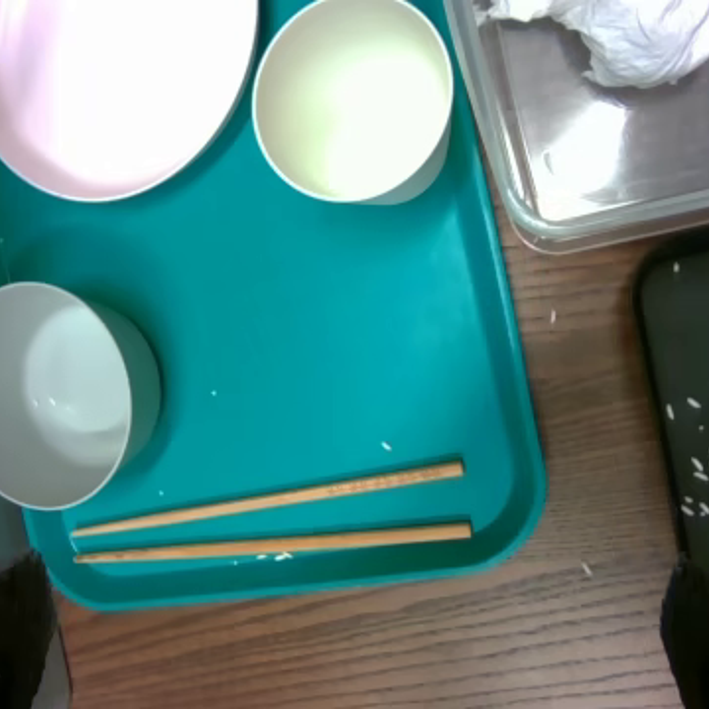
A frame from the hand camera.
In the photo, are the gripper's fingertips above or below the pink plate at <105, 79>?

In the photo, the gripper's fingertips are below the pink plate at <105, 79>.

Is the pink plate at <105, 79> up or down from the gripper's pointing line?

Move up.

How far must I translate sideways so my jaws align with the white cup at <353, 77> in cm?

My estimate is 0.2 centimetres left.

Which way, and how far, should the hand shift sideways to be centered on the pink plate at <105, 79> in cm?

14.1 centimetres left, more or less.

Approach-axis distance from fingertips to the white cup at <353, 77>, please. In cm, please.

Roughly 19.0 centimetres.

